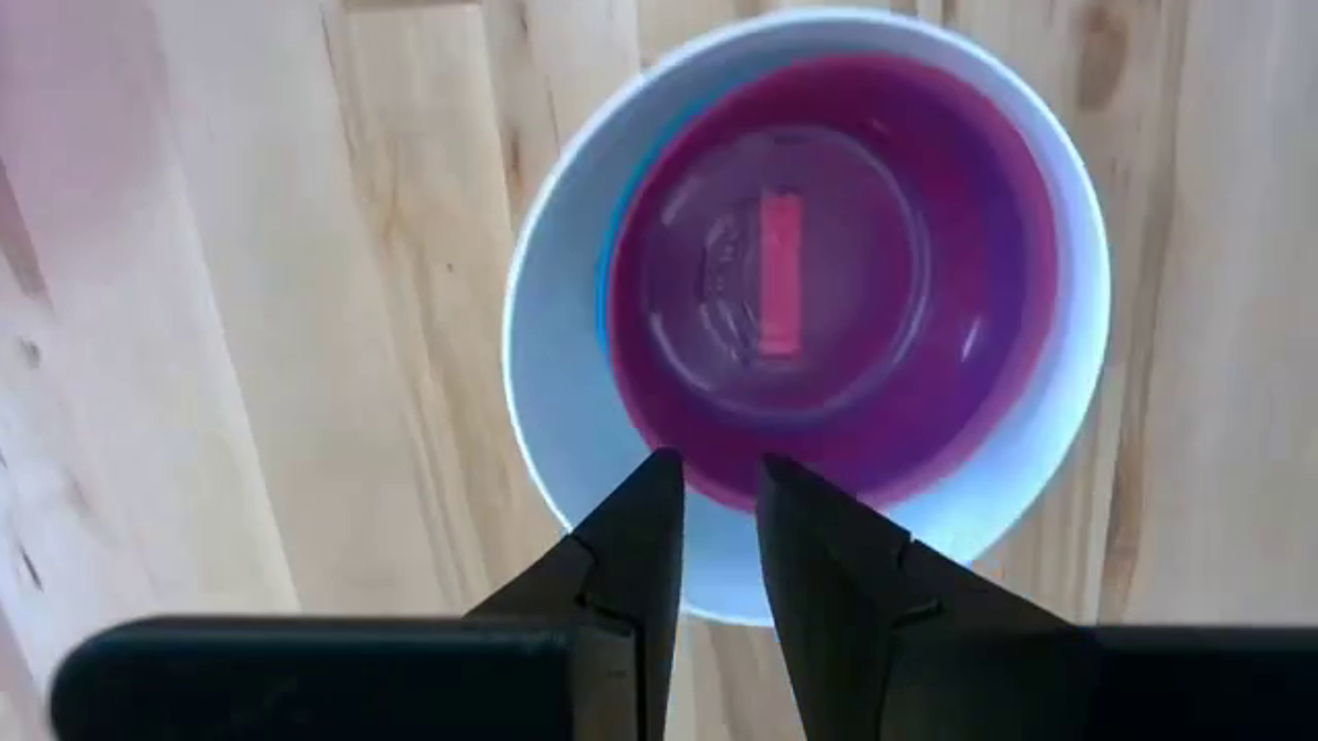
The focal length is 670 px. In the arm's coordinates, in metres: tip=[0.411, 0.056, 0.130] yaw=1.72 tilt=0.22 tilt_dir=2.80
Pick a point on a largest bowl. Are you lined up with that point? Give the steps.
Largest bowl: at (579, 439)
Going straight down, the gripper lands at: (671, 400)
Error right in the image ≈ -0.025 m
Error up in the image ≈ -0.006 m
Image right, in the arm's axes = (cos(yaw), sin(yaw)) = (cos(1.72), sin(1.72)) = (-0.149, 0.989)
Image up, in the arm's axes = (-sin(yaw), cos(yaw)) = (-0.989, -0.149)
Move = error right · image right + error up · image up = -0.025 · (-0.149, 0.989) + (-0.006) · (-0.989, -0.149) = (0.010, -0.024) m
Goal = tip + move = (0.411, 0.056) + (0.010, -0.024) = (0.421, 0.032) m
Distance to move = √(0.010² + (-0.024)²) = 0.026 m
Lined up (within 0.02 m)? 0.026 ≥ 0.02, so no
